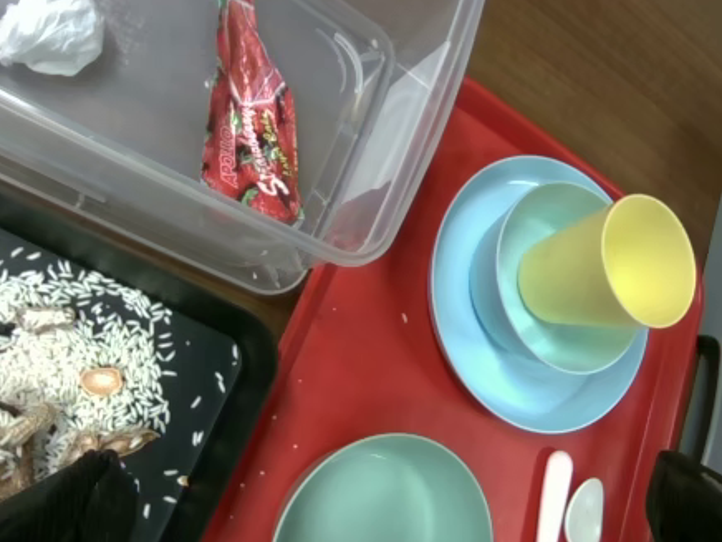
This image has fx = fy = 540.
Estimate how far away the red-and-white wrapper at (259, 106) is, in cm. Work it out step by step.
Physical span ≈ 4.5 cm
Endpoints: (211, 106), (293, 106)
Span in the image = 293 - 211 = 82 px
Distance = focal length × physical span / span in the image = 540 × 4.5 / 82 = 29.6 cm
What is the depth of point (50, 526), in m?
0.073
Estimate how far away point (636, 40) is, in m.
0.472
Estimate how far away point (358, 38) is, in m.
0.343
